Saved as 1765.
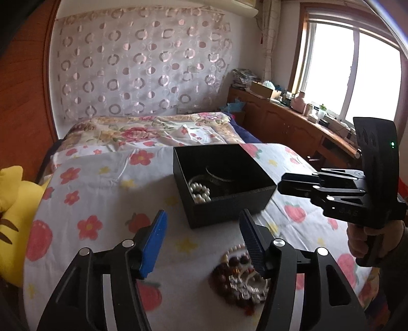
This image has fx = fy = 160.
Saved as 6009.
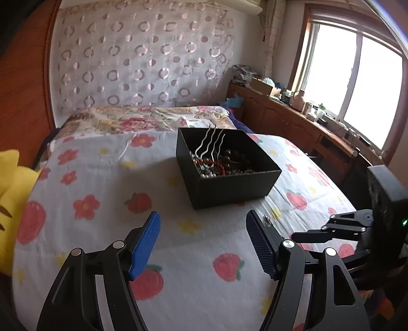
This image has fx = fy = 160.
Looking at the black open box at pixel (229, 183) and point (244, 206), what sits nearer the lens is the black open box at pixel (229, 183).
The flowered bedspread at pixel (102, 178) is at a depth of 0.7 ft.
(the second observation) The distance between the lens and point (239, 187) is 0.6 ft.
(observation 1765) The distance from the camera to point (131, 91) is 5.2 ft.
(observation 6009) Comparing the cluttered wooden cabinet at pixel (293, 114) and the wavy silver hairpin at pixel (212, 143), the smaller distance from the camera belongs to the wavy silver hairpin.
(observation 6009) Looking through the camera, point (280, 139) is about 1.5 ft away.
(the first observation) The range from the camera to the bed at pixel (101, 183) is 0.8 ft.
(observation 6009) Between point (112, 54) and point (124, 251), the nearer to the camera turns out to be point (124, 251).
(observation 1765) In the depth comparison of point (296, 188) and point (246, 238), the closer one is point (246, 238).
